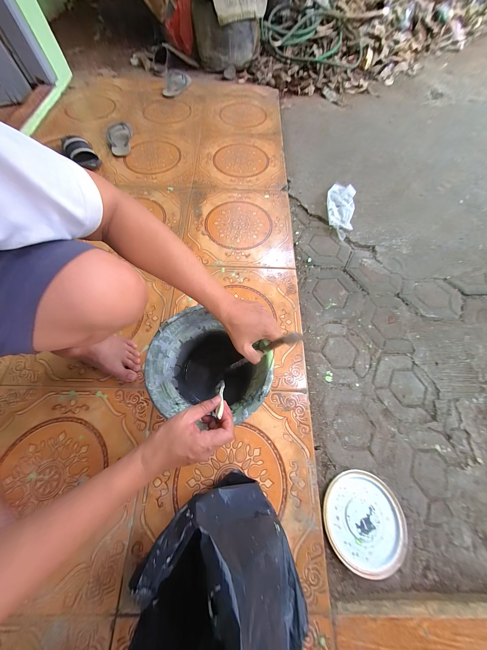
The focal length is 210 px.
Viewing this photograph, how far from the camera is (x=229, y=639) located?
22.5 centimetres

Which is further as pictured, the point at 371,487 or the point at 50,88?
the point at 50,88

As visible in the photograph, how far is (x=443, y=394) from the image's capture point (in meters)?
0.581

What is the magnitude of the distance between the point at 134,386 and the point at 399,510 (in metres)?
0.691

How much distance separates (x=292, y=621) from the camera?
32.4 centimetres

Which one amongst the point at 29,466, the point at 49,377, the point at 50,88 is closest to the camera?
the point at 29,466

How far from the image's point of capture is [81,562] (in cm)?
40.5

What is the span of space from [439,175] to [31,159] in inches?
57.09

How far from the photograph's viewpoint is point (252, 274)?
0.690 m

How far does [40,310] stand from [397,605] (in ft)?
2.549

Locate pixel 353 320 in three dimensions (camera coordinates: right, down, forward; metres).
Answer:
(0.353, -0.013, 0.659)

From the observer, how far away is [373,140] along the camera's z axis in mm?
1011

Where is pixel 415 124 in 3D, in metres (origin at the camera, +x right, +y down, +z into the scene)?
(0.904, -1.056, 1.086)

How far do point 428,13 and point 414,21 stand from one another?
0.111 meters

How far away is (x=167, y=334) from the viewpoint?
0.438m

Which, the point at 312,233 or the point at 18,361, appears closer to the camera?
the point at 18,361

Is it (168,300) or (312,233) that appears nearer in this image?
(168,300)

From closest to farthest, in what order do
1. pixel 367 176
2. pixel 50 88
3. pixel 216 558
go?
pixel 216 558, pixel 367 176, pixel 50 88

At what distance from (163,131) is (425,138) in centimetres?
133.1

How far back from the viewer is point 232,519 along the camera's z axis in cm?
34.0

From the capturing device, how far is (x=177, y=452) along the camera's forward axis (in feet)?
0.934

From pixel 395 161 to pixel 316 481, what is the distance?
135.1 cm

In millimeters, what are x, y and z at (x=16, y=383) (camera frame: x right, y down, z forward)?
(-586, 151, 532)
